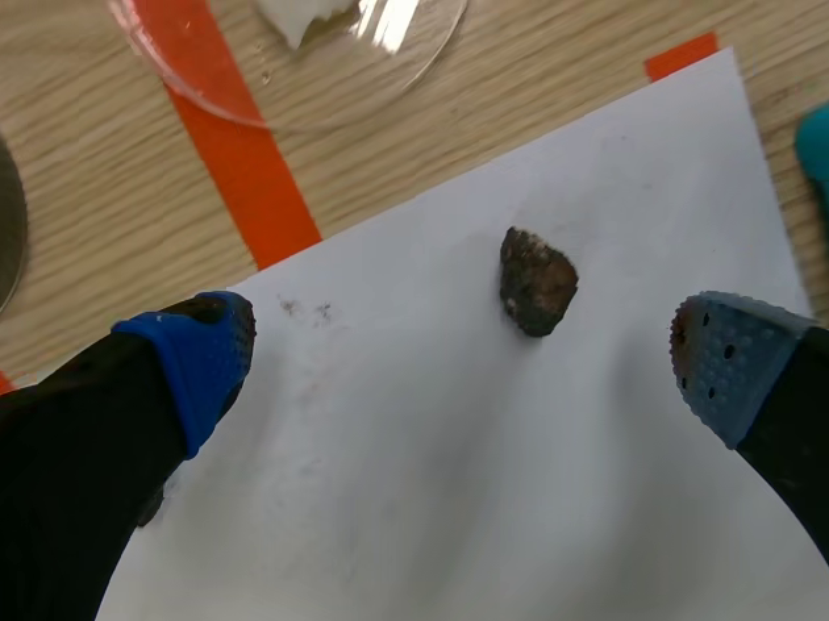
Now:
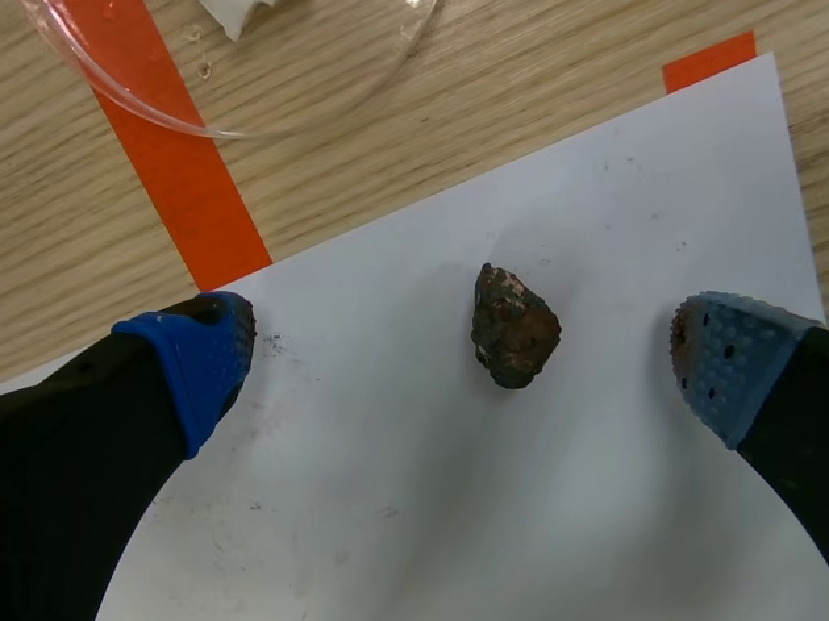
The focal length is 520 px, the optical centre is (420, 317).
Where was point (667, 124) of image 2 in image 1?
[652, 108]
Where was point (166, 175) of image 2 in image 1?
[230, 166]
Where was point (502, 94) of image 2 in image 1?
[515, 88]
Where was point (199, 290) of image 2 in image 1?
[257, 268]
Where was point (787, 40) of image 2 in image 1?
[742, 37]
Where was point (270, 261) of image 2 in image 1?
[320, 238]
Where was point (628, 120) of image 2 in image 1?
[620, 105]
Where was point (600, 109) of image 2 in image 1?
[597, 98]
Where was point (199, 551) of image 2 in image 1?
[252, 518]
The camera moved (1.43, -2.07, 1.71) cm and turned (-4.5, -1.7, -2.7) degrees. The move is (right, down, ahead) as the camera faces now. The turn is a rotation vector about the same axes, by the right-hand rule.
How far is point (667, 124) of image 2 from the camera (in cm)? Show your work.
Same point in image 1: (652, 108)
Lens distortion: small
With the camera's turn undone = (652, 108) rotated by (4.5, 1.7, 2.7) degrees = (691, 68)
Disparity in y = 68 - 124 = -56 px
Pixels from centre = 68 - 317 = -249 px
Depth = (focal length * move down - pixels from centre * move ahead) / disparity = (520 * (-2.07) - (-249) * 1.71) / (-56) = (-1076.4 - (-425.79)) / (-56) = -650.61 / (-56) = 11.6 cm
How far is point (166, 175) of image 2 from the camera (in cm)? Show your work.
Same point in image 1: (230, 166)
Lens distortion: small
With the camera's turn undone = (230, 166) rotated by (4.5, 1.7, 2.7) degrees = (251, 114)
Disparity in x = 251 - 166 = 85 px
Pixels from centre = 251 - 420 = -169 px
Depth = (focal length * move right - pixels from centre * move ahead) / disparity = (520 * 1.43 - (-169) * 1.71) / 85 = (743.6 - (-288.99)) / 85 = 1032.59 / 85 = 12.1 cm
